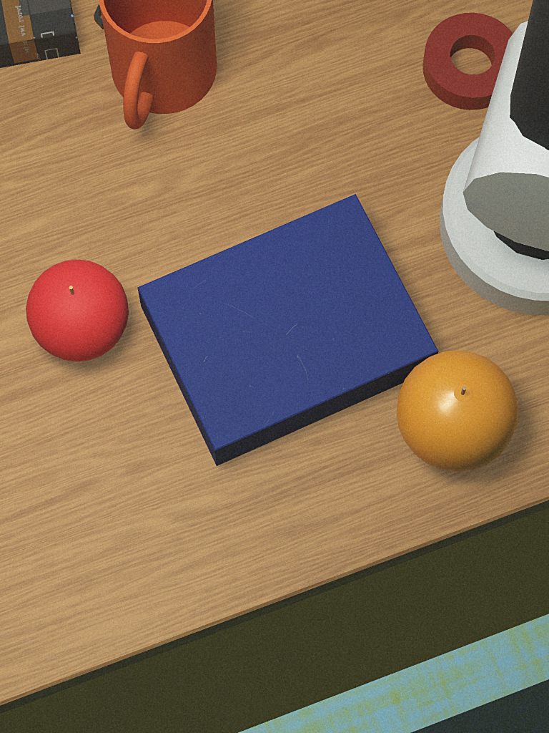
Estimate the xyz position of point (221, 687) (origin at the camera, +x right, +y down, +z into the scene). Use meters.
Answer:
(-0.054, 0.325, 1.839)

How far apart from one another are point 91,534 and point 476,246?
12.74 inches

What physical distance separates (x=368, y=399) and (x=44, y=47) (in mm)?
347

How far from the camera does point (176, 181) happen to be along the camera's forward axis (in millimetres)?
1288

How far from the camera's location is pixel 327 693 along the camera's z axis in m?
1.837

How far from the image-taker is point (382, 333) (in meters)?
1.210

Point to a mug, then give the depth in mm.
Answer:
(159,61), 1234 mm

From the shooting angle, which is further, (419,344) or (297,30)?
(297,30)

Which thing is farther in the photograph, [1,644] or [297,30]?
[297,30]

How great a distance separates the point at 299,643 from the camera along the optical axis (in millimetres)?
1854

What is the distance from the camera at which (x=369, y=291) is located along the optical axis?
1.220 m

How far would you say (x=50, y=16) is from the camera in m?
1.294

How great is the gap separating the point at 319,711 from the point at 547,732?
0.229 meters

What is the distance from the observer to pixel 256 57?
4.334 ft

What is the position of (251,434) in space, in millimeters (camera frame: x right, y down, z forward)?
(-15, 44, 1188)

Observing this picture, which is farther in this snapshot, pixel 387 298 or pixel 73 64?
pixel 73 64

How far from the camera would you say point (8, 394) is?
4.053 ft

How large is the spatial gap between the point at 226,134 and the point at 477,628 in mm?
748
